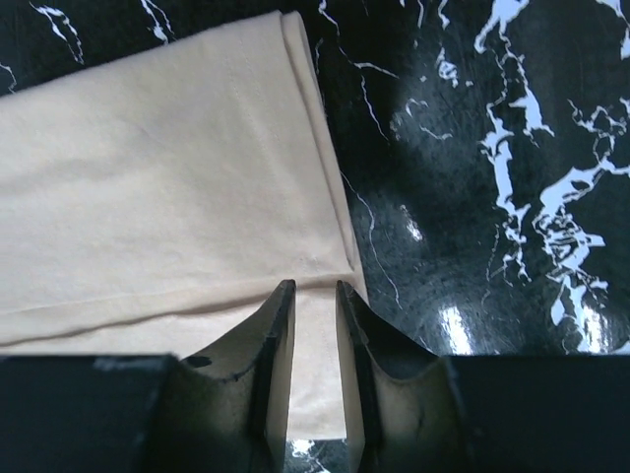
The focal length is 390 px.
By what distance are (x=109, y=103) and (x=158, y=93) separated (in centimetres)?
2.2

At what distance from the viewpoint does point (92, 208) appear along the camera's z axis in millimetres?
182

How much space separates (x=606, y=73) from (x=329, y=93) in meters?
0.104

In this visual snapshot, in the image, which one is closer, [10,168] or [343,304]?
[343,304]

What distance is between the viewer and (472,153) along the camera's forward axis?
0.160 metres

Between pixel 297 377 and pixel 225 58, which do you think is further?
pixel 297 377

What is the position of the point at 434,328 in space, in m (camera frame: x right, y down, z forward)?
(0.062, 0.047, 0.206)

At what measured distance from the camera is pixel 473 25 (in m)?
0.138

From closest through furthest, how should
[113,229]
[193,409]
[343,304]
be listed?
[193,409] → [343,304] → [113,229]

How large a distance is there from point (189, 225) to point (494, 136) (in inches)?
5.52

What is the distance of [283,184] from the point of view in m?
0.171

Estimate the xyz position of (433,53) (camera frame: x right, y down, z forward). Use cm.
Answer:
(4.3, -7.0, 14.3)

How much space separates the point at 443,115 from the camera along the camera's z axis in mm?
154

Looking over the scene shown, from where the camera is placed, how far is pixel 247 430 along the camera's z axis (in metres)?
0.067

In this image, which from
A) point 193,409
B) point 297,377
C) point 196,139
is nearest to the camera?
point 193,409

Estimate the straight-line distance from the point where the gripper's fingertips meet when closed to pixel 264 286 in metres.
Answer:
0.055

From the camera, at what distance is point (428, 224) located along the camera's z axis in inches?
6.97

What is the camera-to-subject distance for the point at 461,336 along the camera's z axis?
20.8 cm

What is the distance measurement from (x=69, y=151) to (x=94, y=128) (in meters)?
0.017

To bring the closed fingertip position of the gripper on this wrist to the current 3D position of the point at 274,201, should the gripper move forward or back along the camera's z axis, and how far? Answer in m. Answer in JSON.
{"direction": "forward", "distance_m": 0.026}

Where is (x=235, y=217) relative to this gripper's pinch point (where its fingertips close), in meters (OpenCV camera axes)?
(-0.037, -0.030, 0.031)

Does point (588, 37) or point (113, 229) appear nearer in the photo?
point (588, 37)

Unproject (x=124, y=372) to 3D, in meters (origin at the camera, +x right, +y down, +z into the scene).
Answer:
(-0.017, 0.012, 0.034)

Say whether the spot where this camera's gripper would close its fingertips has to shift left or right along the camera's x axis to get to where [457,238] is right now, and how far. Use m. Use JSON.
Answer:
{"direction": "right", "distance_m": 0.066}

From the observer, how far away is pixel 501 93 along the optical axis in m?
0.148

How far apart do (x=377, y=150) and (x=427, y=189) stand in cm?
2.9

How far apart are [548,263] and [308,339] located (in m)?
0.128
